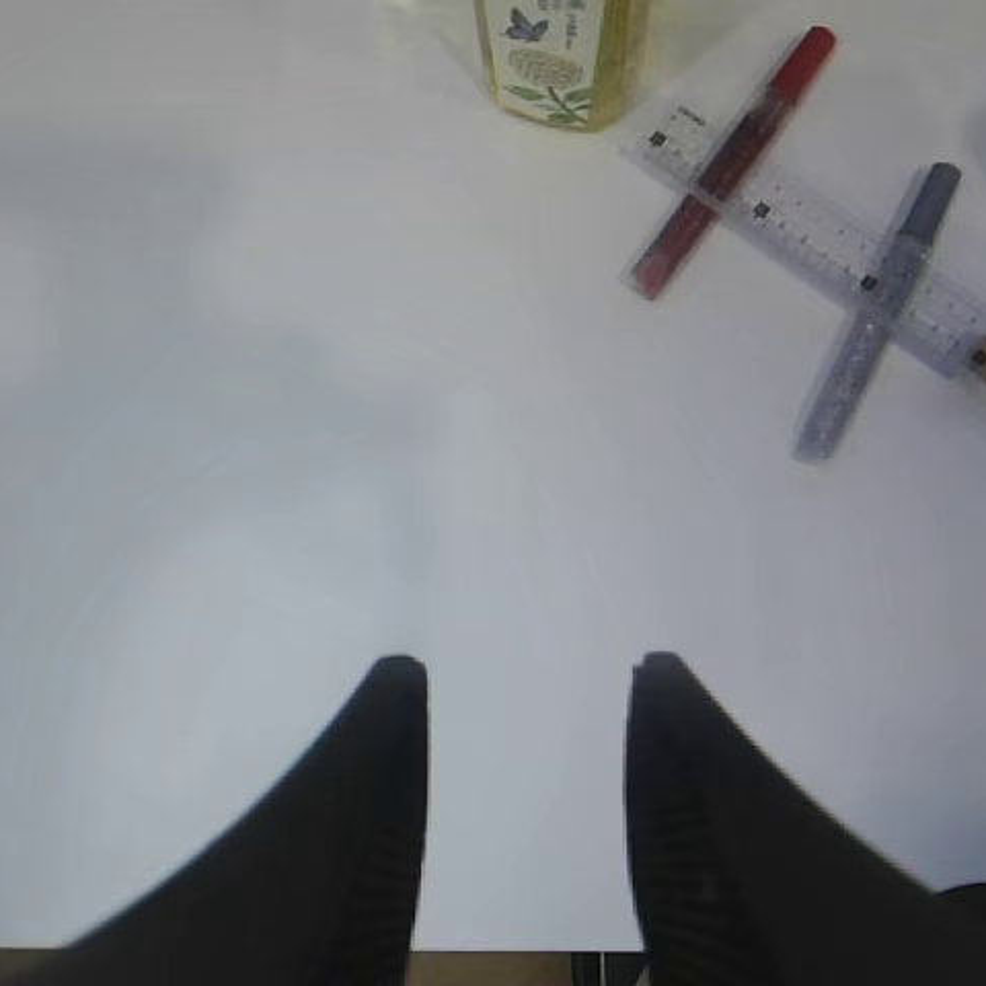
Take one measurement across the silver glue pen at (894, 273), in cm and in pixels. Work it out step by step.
Actual span ≈ 12.9 cm
Endpoints: (811, 460), (944, 164)
Apparent span = sqrt((944 - 811)^2 + (460 - 164)^2) = 325 px
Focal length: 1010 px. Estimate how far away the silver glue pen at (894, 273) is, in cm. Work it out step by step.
Depth = focal length * actual span / apparent span = 1010 * 12.9 / 325 = 40.1 cm
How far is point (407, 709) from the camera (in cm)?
10.3
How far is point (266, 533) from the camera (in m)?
0.403
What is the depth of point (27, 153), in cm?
42.8
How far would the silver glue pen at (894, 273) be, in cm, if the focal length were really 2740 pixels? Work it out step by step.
Depth = focal length * actual span / apparent span = 2740 * 12.9 / 325 = 108.8 cm
